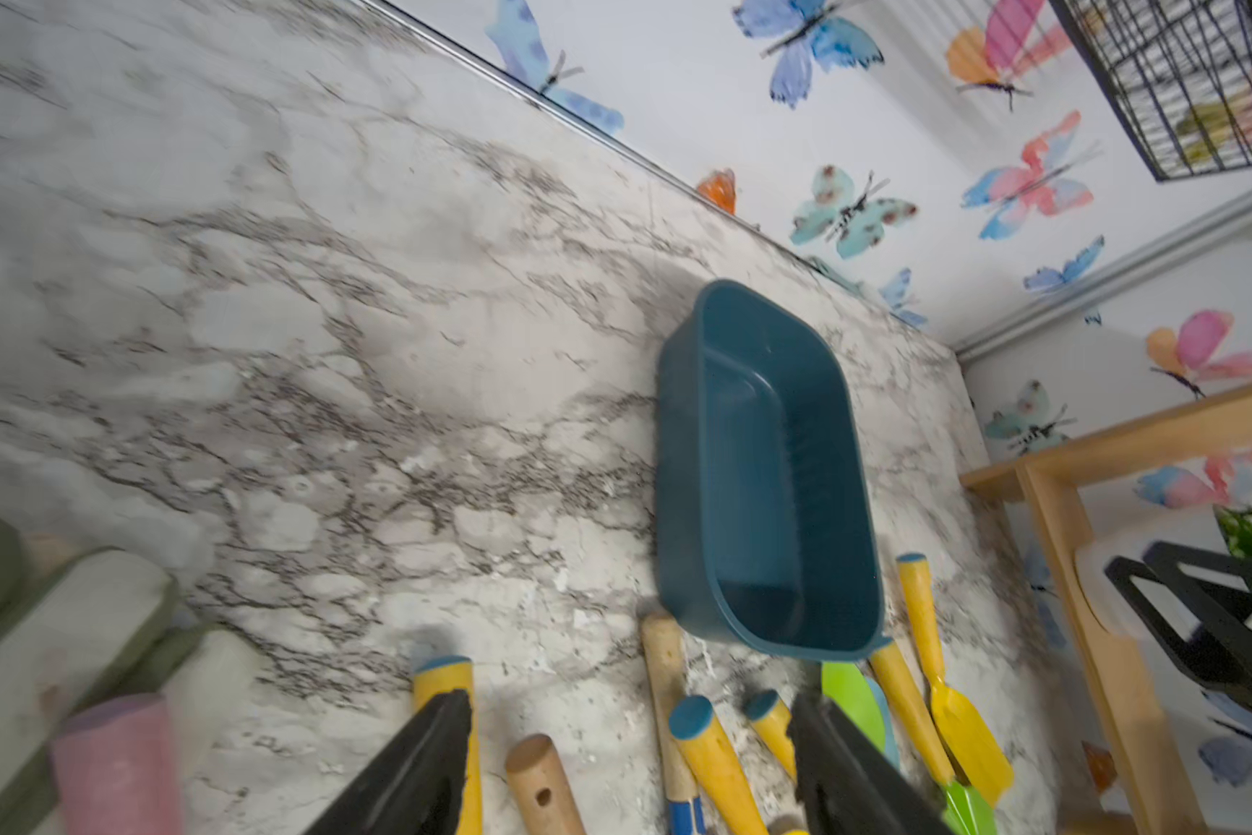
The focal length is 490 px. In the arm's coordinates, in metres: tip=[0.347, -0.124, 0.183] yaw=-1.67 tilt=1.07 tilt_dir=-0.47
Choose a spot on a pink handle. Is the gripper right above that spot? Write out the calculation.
Pink handle: at (113, 748)
Spot straight below the gripper: (421, 719)
Error right in the image ≈ -0.097 m
Error up in the image ≈ -0.008 m
Image right, in the arm's axes = (cos(yaw), sin(yaw)) = (cos(-1.67), sin(-1.67)) = (-0.099, -0.995)
Image up, in the arm's axes = (-sin(yaw), cos(yaw)) = (0.995, -0.099)
Move = error right · image right + error up · image up = -0.097 · (-0.099, -0.995) + (-0.008) · (0.995, -0.099) = (0.002, 0.097) m
Target = tip + move = (0.347, -0.124) + (0.002, 0.097) = (0.349, -0.027) m
Distance to move = √(0.002² + 0.097²) = 0.097 m
Lined up (within 0.02 m)? 0.097 ≥ 0.02, so no
